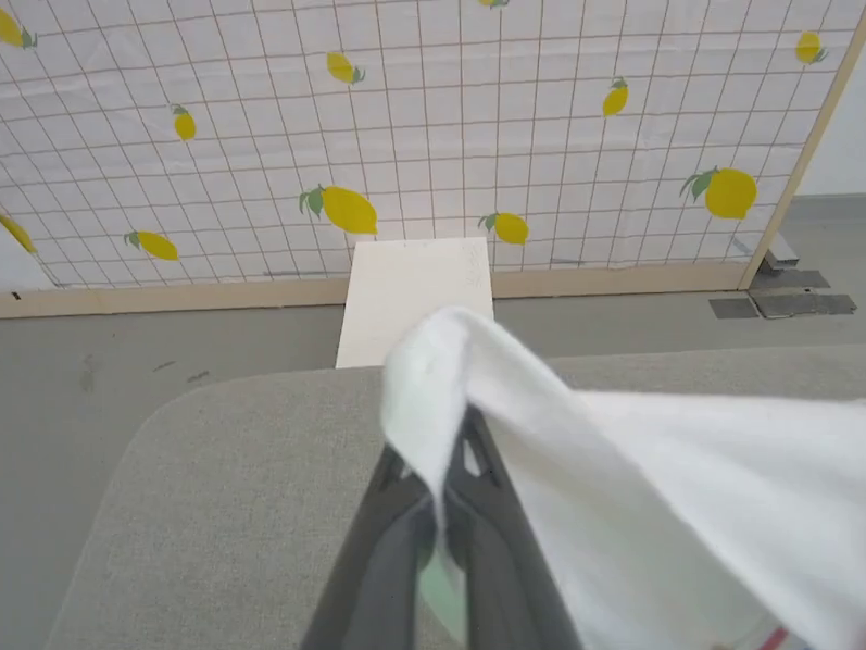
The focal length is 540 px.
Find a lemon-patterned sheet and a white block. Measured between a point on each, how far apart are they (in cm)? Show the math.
Lemon-patterned sheet: pixel (196, 139), depth ≈ 71.8 cm
White block: pixel (417, 275), depth ≈ 78.8 cm
Gap in the image plane ≈ 34.4 cm
Depth gap = 78.8 - 71.8 = 7.0 cm
Total distance = √(gap in the image plane² + depth gap²) = √(34.4² + 7.0²) = 35.1 cm
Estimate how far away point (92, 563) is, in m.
0.348
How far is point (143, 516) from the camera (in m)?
0.361
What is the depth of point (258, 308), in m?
0.961
